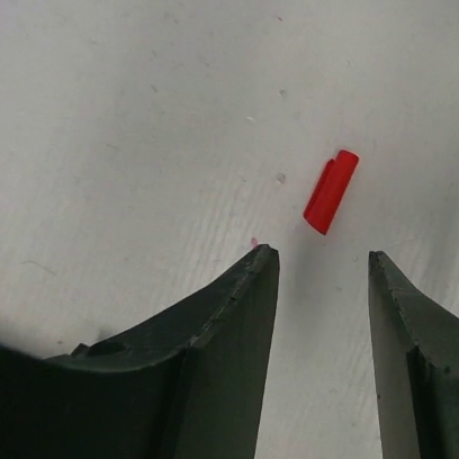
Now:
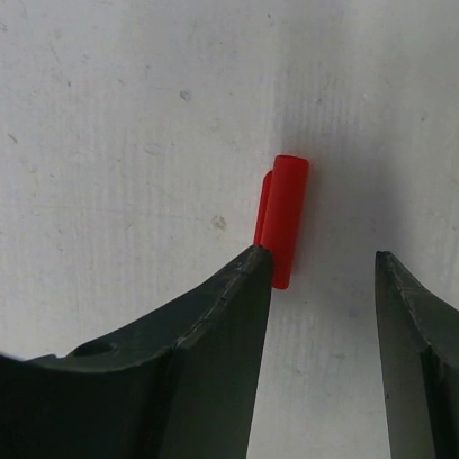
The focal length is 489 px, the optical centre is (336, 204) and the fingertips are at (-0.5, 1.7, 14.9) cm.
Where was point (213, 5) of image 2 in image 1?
[315, 45]
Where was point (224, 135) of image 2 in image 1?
[301, 122]
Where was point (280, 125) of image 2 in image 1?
[339, 126]
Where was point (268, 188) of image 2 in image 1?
[328, 170]
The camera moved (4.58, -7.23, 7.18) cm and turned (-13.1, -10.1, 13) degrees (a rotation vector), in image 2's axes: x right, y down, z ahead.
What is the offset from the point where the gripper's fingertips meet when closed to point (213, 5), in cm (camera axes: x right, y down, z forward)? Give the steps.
Match in image 1: (315, 45)
Lens distortion: small
Without the rotation = (315, 45) rotated by (13.1, 10.1, -13) degrees = (351, -91)
Shift in x = 351 - 213 = 138 px
Pixels from centre = 351 - 336 = 15 px
Depth = (focal length * move right - pixels from centre * move ahead) / shift = (489 * 4.58 - 15 * 7.18) / 138 = (2239.62 - 107.7) / 138 = 2131.92 / 138 = 15.4 cm
Right of the camera = (x - centre x) * depth / focal length = (213 - 336) * 15.4 / 489 = -3.9 cm
Down from the camera = (y - centre y) * depth / focal length = (5 - 204) * 15.4 / 489 = -6.3 cm
Offset = (right, down, depth) - fingertips = (-3.9, -6.3, 15.4) - (-0.5, 1.7, 14.9) = (-3.4, -8.0, 0.5) cm
Between the fingers? no
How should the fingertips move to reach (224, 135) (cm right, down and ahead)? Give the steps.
Match in image 1: (301, 122)
Lens distortion: small
Without the rotation = (301, 122) rotated by (13.1, 10.1, -13) degrees = (356, 2)
Shift in y = 2 - 135 = -133 px
Pixels from centre = 2 - 204 = -202 px
Depth = (focal length * move down - pixels from centre * move ahead) / shift = (489 * (-7.23) - (-202) * 7.18) / (-133) = (-3535.47 - (-1450.36)) / (-133) = -2085.11 / (-133) = 15.7 cm
Right of the camera = (x - centre x) * depth / focal length = (224 - 336) * 15.7 / 489 = -3.6 cm
Down from the camera = (y - centre y) * depth / focal length = (135 - 204) * 15.7 / 489 = -2.2 cm
Offset = (right, down, depth) - fingertips = (-3.6, -2.2, 15.7) - (-0.5, 1.7, 14.9) = (-3.1, -3.9, 0.8) cm
Between the fingers? no
